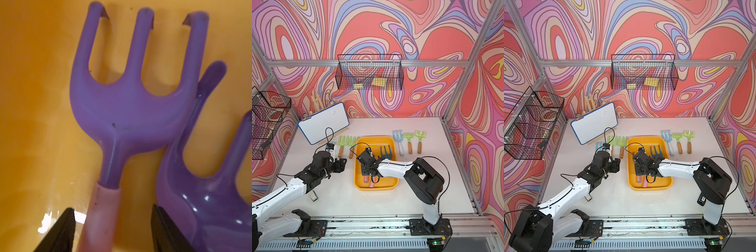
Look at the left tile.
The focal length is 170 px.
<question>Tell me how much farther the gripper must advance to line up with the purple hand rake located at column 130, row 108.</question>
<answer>around 2.4cm</answer>
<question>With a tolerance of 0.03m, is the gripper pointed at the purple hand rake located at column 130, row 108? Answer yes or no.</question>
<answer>no</answer>
